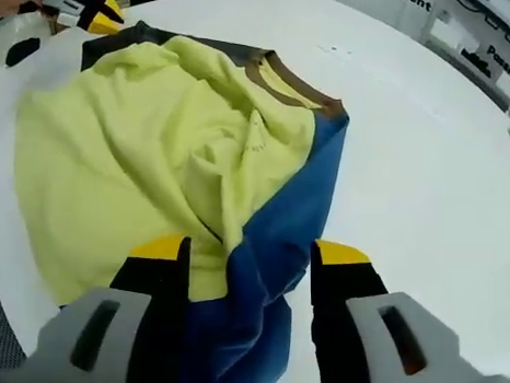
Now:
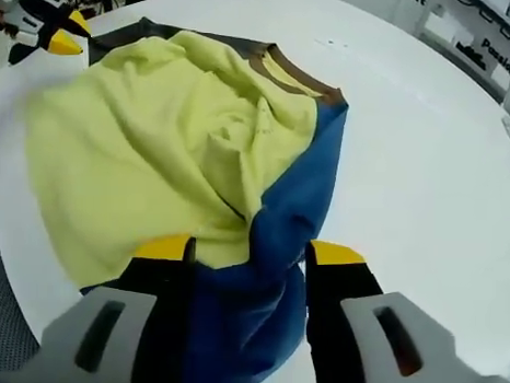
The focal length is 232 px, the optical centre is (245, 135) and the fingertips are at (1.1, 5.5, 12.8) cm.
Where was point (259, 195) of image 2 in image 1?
[242, 224]
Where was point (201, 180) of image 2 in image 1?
[182, 202]
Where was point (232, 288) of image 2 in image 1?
[209, 320]
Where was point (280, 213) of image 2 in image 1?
[268, 241]
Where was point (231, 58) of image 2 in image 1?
[224, 66]
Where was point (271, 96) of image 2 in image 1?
[265, 108]
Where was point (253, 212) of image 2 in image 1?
[231, 246]
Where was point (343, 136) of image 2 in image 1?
[342, 152]
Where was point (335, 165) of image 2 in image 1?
[332, 184]
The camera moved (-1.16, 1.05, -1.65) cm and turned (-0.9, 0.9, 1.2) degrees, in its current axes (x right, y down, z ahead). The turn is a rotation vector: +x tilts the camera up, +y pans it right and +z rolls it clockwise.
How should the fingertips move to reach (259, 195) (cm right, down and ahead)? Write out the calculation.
Same point in image 1: (242, 224)
Lens distortion: too large to triangulate
Depth by eye ≈ 16.1 cm
Right of the camera = (x - centre x) · depth / focal length = (259 - 245) · 16.1 / 232 = 1.0 cm
Down from the camera = (y - centre y) · depth / focal length = (195 - 135) · 16.1 / 232 = 4.2 cm
From the fingertips = (right, down, depth) - fingertips = (1.0, 4.2, 16.1) - (1.1, 5.5, 12.8) = (-0.1, -1.3, 3.3) cm
If I closed now, would that point be between the fingertips? no
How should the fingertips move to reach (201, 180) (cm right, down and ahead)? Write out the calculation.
Same point in image 1: (182, 202)
Lens distortion: too large to triangulate
Depth by eye ≈ 16.7 cm
Right of the camera = (x - centre x) · depth / focal length = (201 - 245) · 16.7 / 232 = -3.2 cm
Down from the camera = (y - centre y) · depth / focal length = (180 - 135) · 16.7 / 232 = 3.2 cm
From the fingertips = (right, down, depth) - fingertips = (-3.2, 3.2, 16.7) - (1.1, 5.5, 12.8) = (-4.3, -2.3, 3.9) cm
If I closed now, would that point be between the fingertips? no
